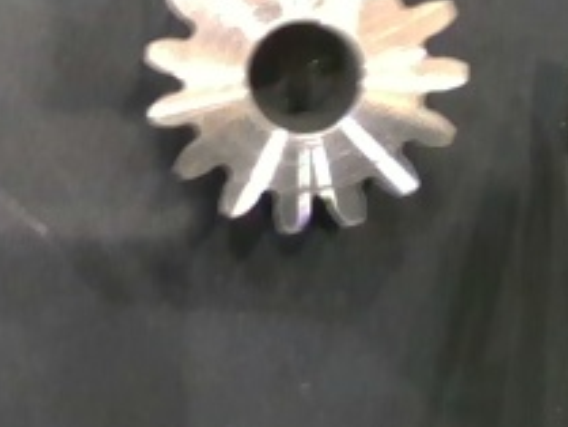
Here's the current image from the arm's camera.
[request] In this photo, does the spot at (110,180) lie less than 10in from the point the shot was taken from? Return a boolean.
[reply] true
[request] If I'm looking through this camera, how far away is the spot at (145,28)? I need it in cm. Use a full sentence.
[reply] From the lens, the spot at (145,28) is about 13.9cm away.
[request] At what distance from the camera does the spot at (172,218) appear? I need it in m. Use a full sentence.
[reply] The depth of the spot at (172,218) is 0.148m.
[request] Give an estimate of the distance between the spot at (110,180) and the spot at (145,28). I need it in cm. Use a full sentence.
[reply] The spot at (110,180) and the spot at (145,28) are 2.6cm apart.
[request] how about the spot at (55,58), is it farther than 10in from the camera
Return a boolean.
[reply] false
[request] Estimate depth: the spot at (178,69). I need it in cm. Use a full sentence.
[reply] The spot at (178,69) has a depth from the camera of 11.8cm.
